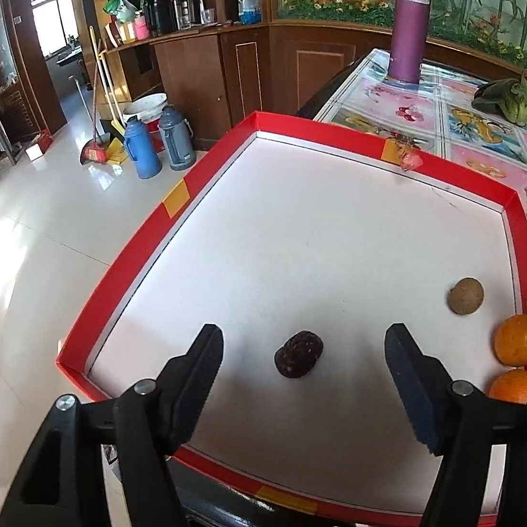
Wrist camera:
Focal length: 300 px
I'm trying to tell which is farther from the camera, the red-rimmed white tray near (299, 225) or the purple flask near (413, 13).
Looks like the purple flask.
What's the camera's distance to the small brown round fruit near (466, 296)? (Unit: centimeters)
The depth is 15.8 cm.
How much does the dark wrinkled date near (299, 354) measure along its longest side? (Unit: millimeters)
Looks like 27 mm.
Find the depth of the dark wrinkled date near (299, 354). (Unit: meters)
0.140 m.
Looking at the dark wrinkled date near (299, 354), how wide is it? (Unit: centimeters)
It measures about 1.9 cm.
